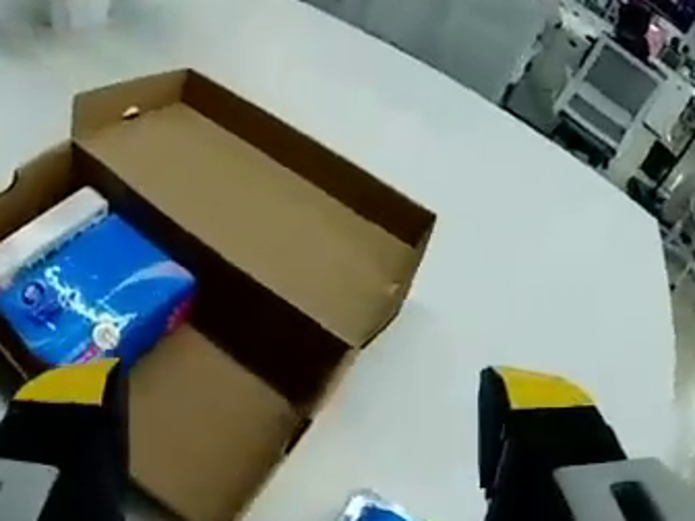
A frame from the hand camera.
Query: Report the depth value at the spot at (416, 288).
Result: 469mm
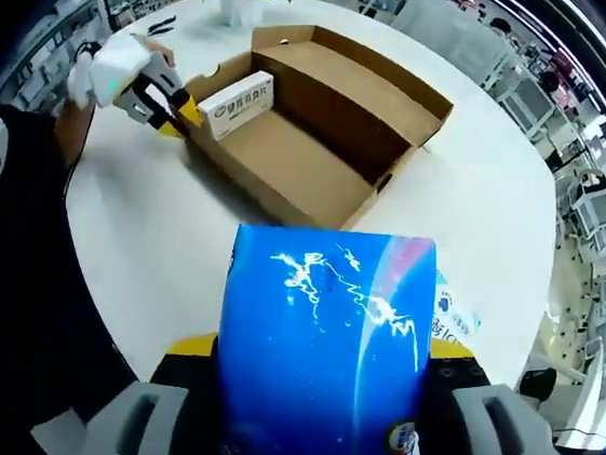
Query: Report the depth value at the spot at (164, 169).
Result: 289mm
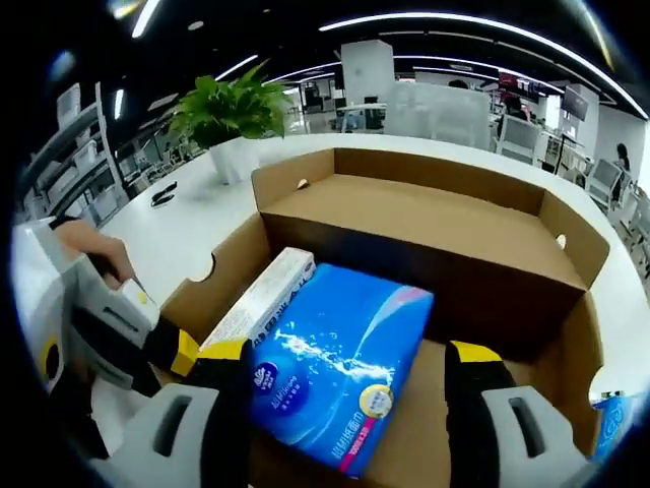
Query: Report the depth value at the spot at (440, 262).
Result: 130mm
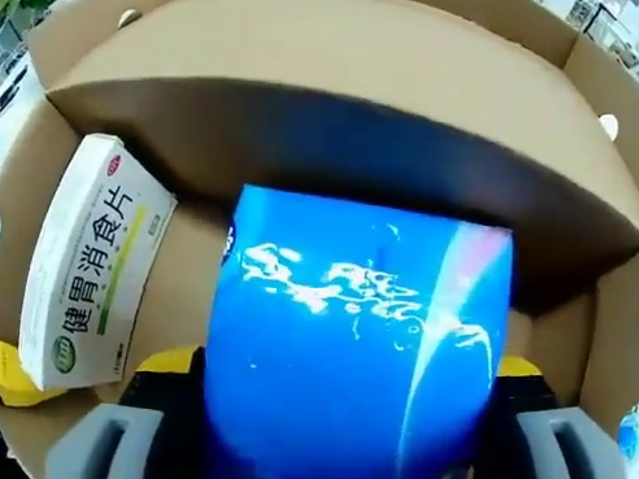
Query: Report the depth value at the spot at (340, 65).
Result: 61mm
